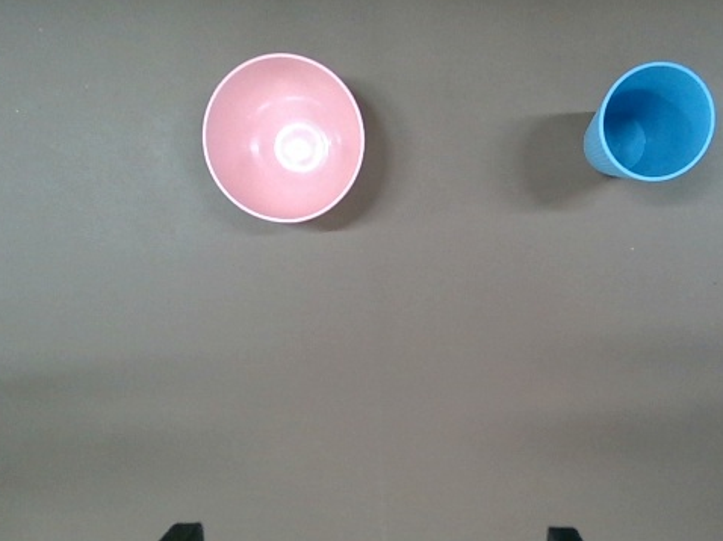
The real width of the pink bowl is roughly 13.4cm.
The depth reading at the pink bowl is 52.7cm.
